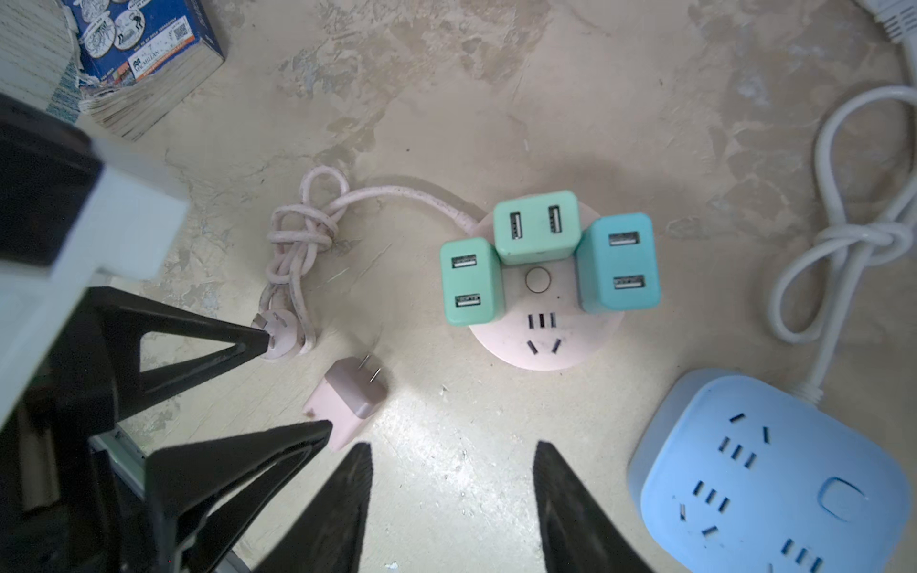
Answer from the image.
Q1. To lose sight of the blue power strip near x=774, y=476 as quickly as possible by panning, which way should the camera go, right or left?
A1. left

Q2. Name the side of the blue power strip near x=774, y=476 where the plug near x=347, y=397 isn't, left or right.
A2. right

